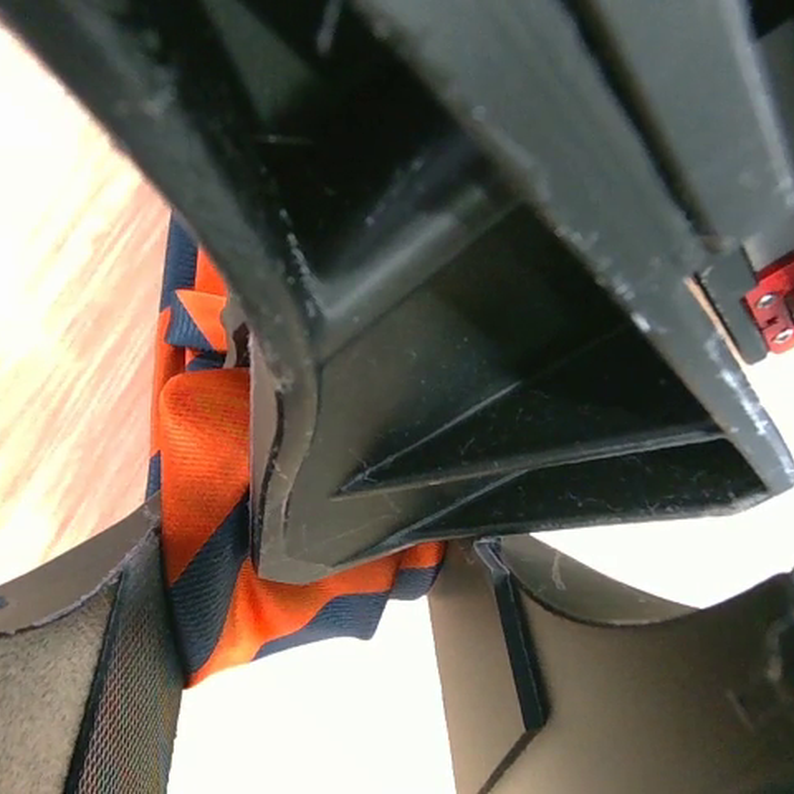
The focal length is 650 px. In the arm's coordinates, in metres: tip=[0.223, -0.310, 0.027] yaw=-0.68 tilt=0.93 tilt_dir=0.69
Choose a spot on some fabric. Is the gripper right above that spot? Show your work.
Fabric: pixel (235, 619)
Spot straight below the gripper: (315, 480)
Gap right in the picture ≈ -0.022 m
Gap up in the picture ≈ -0.022 m
Picture right, in the arm's axes = (cos(yaw), sin(yaw)) = (cos(-0.68), sin(-0.68)) = (0.778, -0.629)
Picture up, in the arm's axes = (-sin(yaw), cos(yaw)) = (0.629, 0.778)
Move = gap right · picture right + gap up · picture up = -0.022 · (0.778, -0.629) + (-0.022) · (0.629, 0.778) = (-0.031, -0.003) m
Target = tip + move = (0.223, -0.310) + (-0.031, -0.003) = (0.192, -0.313) m
Length of the move = √((-0.031)² + (-0.003)²) = 0.031 m
Lined up (within 0.02 m)? 0.031 ≥ 0.02, so no
